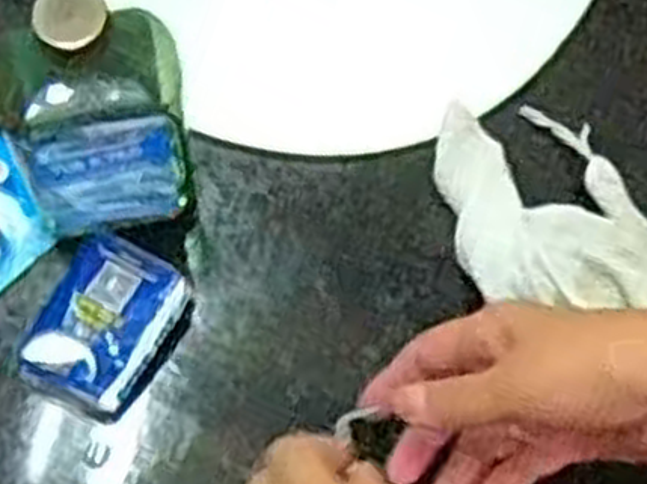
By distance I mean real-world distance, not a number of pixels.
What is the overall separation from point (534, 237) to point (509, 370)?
5.01 inches

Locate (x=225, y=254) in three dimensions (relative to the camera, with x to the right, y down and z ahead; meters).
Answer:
(-0.051, 0.006, 0.608)

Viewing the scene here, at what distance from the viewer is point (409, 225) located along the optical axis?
0.62 metres

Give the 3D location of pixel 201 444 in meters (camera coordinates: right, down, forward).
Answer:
(-0.059, 0.098, 0.574)

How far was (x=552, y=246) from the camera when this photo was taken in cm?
58.0

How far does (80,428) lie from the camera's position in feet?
1.88

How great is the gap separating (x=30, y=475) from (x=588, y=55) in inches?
14.65

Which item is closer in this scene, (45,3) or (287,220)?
(45,3)

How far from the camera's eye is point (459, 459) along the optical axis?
0.54 m

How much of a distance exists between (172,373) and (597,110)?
27.1 cm

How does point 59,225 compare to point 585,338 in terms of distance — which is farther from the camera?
point 59,225

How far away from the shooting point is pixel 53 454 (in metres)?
0.57

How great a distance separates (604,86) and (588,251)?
0.12 m

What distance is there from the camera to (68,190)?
542mm

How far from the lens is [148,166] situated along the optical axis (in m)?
0.54

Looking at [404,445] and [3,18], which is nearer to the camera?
[404,445]

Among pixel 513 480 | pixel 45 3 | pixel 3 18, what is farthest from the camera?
pixel 3 18

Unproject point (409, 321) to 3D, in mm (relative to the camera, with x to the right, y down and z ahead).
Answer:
(43, 40, 599)

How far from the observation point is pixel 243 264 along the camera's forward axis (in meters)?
0.61

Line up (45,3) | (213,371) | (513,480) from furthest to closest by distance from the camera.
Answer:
(213,371) → (513,480) → (45,3)

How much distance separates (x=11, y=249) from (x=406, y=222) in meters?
0.20

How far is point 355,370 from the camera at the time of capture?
0.59 metres

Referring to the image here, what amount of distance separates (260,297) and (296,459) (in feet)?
0.47
